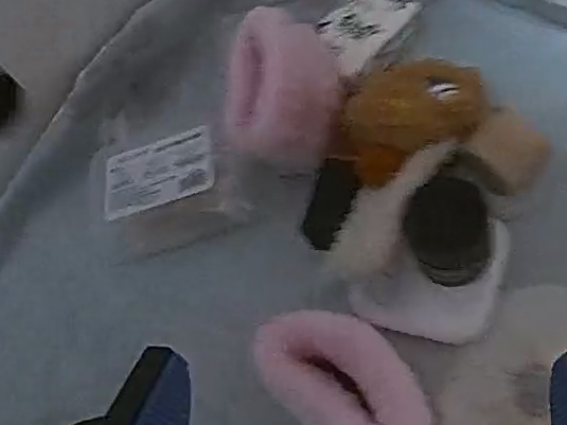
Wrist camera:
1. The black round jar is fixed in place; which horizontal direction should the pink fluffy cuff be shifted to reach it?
right
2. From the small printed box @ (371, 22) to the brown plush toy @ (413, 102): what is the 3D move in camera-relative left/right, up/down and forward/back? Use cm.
right 1.7cm, down 5.6cm, back 7.6cm
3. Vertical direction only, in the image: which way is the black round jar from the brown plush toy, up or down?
down
